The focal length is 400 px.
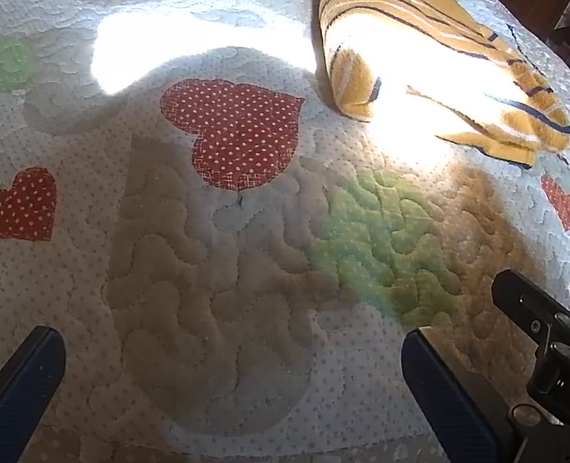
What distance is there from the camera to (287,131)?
0.767 ft

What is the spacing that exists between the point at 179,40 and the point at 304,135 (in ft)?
0.419

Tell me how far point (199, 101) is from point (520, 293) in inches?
8.09

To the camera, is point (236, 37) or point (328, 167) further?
point (236, 37)

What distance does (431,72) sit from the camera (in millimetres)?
233

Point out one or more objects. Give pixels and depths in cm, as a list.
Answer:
- yellow striped knit garment (432, 52): 23.8 cm
- quilt (172, 246): 17.1 cm

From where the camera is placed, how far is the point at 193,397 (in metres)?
0.140

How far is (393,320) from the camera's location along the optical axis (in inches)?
7.17

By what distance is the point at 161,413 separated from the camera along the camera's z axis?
134mm

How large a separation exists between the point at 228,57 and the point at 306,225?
150 mm

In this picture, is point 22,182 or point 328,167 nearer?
point 22,182

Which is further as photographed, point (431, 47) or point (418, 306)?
point (431, 47)

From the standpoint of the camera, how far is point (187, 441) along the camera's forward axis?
0.438 feet

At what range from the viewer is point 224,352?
15.3 centimetres

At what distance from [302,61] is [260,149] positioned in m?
0.110

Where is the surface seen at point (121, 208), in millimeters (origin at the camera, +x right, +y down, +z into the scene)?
(-76, -10, 174)

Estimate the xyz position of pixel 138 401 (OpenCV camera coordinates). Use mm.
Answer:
(-53, 65, 133)

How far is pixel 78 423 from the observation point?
0.123 m
